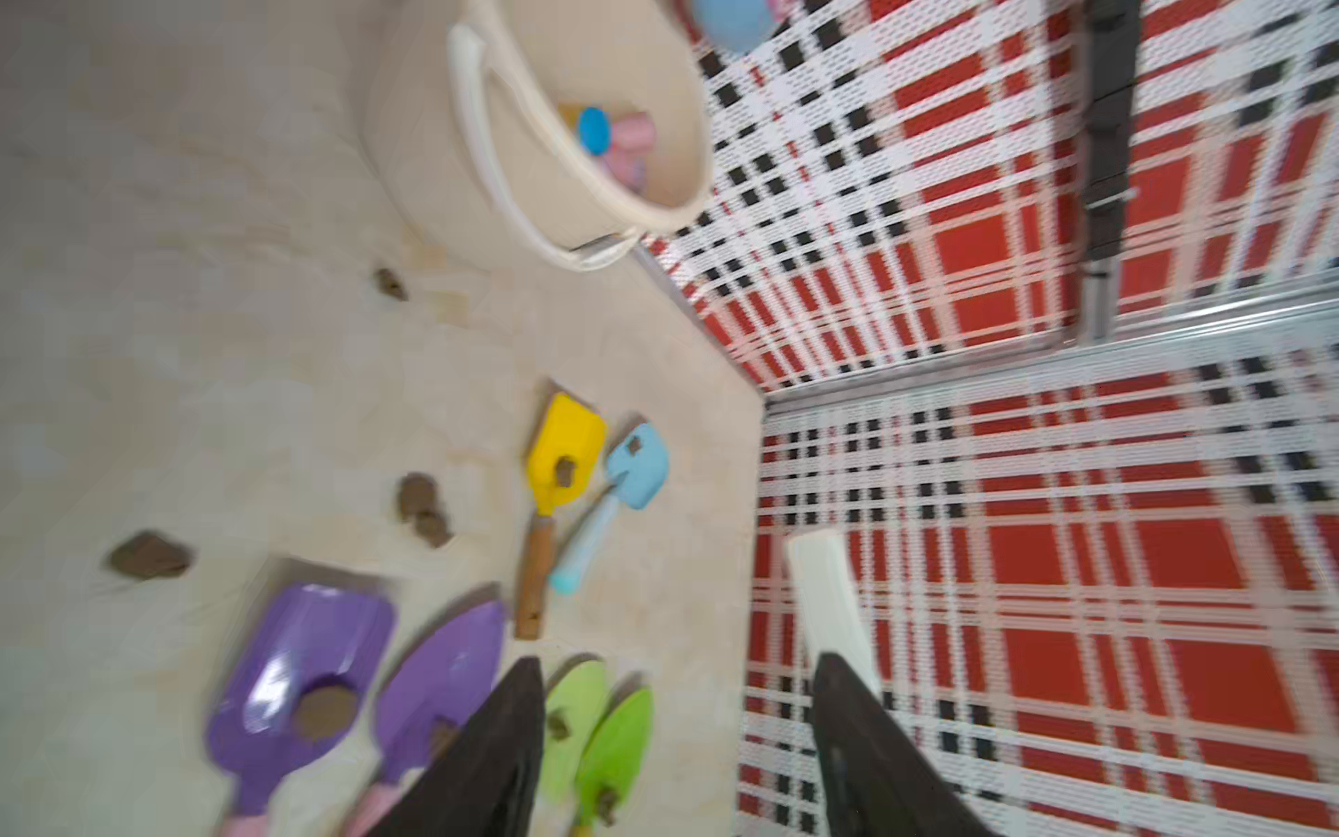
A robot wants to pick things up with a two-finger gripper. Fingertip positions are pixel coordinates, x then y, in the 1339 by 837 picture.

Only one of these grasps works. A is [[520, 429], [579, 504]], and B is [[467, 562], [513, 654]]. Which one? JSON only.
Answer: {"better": "A", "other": "slips"}

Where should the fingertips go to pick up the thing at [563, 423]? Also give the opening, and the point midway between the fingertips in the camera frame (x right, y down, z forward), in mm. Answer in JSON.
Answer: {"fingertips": [[501, 544], [565, 518]], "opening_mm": 67, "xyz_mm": [-119, 93, 399]}

